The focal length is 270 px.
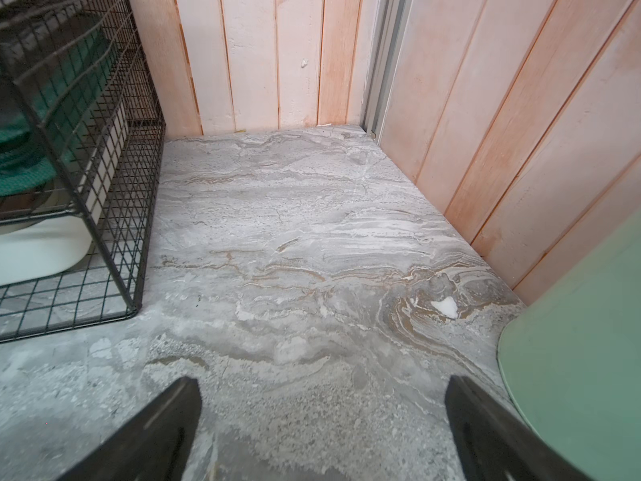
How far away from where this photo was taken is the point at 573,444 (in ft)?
0.48

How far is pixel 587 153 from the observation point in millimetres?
216

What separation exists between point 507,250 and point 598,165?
11.0 cm

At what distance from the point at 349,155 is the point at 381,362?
27.6 cm

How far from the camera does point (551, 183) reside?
245 mm

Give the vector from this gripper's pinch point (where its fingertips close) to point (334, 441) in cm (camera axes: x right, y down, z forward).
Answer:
(0.4, 5.7, 5.9)

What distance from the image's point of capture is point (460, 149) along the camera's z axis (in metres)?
0.34

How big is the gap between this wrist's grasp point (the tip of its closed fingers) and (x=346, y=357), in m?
0.10

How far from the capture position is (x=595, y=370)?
0.425 feet

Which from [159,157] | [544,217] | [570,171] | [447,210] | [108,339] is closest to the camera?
[108,339]

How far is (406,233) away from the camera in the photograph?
0.28 meters

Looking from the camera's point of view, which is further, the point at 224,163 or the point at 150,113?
the point at 150,113

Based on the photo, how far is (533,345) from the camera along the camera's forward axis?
0.545 feet

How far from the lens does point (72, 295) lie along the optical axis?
203 millimetres

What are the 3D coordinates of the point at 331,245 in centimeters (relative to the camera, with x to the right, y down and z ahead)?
(1.1, 0.4, 26.2)

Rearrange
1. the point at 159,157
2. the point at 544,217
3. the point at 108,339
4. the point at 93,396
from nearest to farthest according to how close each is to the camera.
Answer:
the point at 93,396, the point at 108,339, the point at 544,217, the point at 159,157

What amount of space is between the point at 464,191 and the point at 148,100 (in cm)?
44.2

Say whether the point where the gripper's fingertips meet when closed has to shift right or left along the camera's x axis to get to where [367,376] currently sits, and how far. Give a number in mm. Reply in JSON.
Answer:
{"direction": "right", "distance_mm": 28}

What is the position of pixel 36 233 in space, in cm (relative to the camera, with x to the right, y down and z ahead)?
(-17.4, -0.4, 17.1)

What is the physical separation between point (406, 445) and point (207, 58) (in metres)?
0.45

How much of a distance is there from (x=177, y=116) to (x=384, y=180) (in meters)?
0.32

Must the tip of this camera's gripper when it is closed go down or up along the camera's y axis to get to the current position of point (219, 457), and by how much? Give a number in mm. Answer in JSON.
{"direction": "down", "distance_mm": 58}

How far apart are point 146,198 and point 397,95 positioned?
38.0 cm

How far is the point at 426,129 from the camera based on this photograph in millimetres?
383

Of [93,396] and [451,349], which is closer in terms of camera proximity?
[93,396]

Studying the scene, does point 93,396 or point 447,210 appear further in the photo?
point 447,210

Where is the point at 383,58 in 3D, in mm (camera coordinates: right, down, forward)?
(99, -266, 417)
